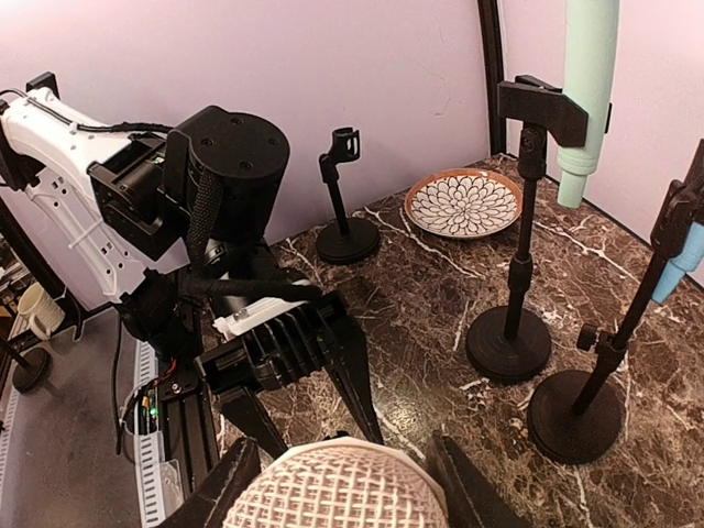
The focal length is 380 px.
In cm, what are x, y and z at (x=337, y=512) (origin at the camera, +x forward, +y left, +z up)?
(6.2, 0.1, -4.7)

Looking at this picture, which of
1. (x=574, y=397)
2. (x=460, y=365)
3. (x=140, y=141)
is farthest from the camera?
(x=460, y=365)

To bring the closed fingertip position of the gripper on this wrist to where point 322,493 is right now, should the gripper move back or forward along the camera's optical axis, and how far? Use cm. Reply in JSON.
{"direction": "back", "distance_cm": 2.7}

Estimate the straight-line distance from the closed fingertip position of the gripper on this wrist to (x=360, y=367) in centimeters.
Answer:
13.0

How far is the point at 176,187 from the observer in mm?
223

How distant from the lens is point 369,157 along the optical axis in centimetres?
72.8

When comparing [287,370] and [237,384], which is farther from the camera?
[237,384]

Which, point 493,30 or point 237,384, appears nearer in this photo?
point 237,384

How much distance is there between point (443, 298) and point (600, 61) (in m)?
0.388

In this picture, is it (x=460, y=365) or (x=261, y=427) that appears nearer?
(x=261, y=427)

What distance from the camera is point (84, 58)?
0.433 meters

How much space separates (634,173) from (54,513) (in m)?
1.042

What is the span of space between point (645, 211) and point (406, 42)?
20.53 inches

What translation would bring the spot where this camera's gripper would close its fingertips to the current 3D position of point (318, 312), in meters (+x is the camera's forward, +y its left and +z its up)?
(0.059, 0.010, 0.032)

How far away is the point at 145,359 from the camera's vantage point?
0.549 meters

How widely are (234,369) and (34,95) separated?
0.356 m

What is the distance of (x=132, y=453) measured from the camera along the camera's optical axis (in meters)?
0.421

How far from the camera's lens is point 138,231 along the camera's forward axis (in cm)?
24.5

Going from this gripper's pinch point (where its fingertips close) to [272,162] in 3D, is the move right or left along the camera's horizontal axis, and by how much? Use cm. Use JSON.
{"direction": "left", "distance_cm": 3.8}

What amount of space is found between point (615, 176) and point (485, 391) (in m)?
0.445

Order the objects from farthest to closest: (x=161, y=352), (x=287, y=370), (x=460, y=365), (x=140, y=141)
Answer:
(x=161, y=352), (x=460, y=365), (x=140, y=141), (x=287, y=370)

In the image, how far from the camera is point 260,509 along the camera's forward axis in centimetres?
6.2

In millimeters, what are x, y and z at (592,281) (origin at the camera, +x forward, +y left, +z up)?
(464, -363, -23)

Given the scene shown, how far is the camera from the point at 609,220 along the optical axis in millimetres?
538

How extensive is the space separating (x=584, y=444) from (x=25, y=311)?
993 millimetres

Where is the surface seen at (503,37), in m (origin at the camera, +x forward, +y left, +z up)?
(0.630, -0.332, 0.466)

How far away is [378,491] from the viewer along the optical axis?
0.067 metres
